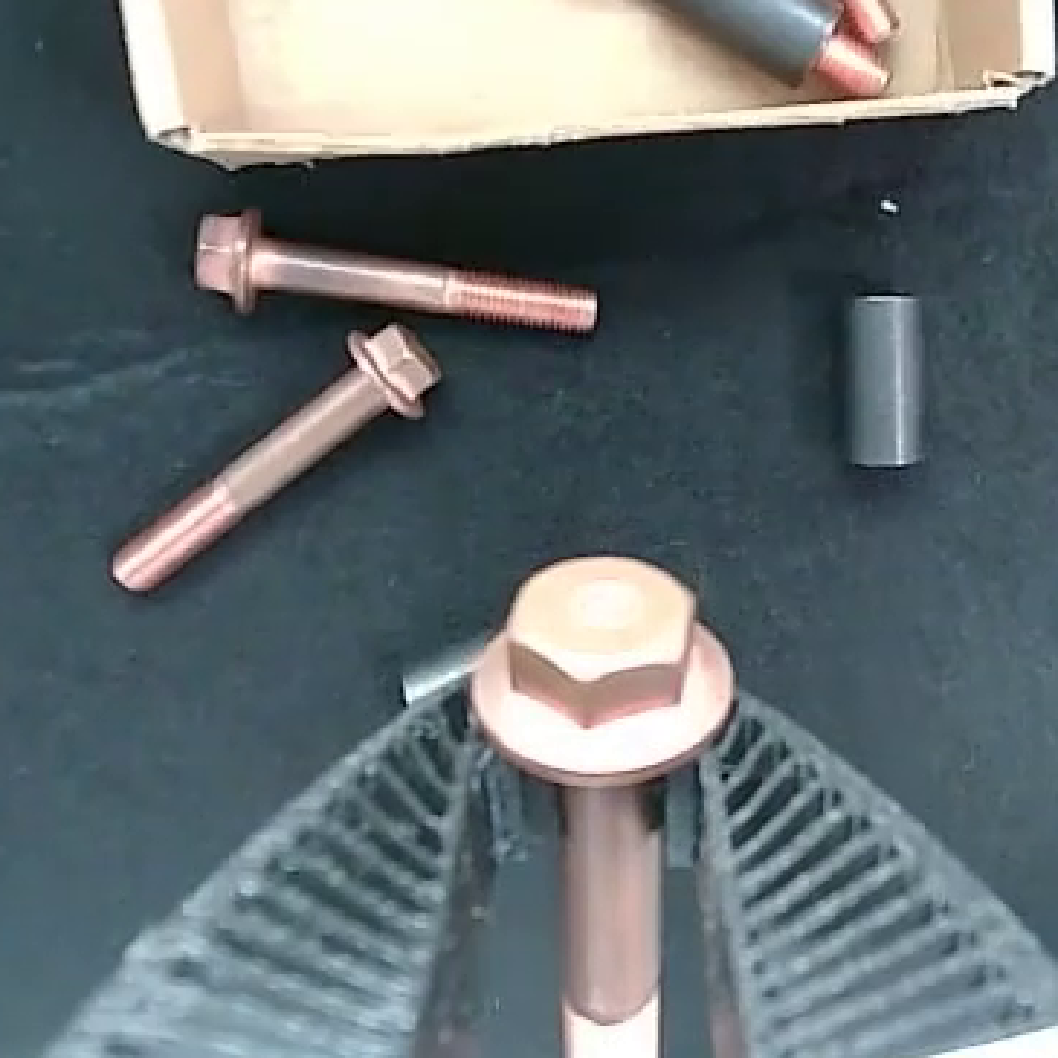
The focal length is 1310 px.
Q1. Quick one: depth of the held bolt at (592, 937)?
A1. Roughly 12.9 cm from the viewpoint.

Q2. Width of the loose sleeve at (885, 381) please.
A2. Roughly 1.5 cm.

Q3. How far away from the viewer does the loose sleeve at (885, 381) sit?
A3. Maybe 26.1 cm.

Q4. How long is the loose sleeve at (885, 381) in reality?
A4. I make the loose sleeve at (885, 381) about 3.4 cm.

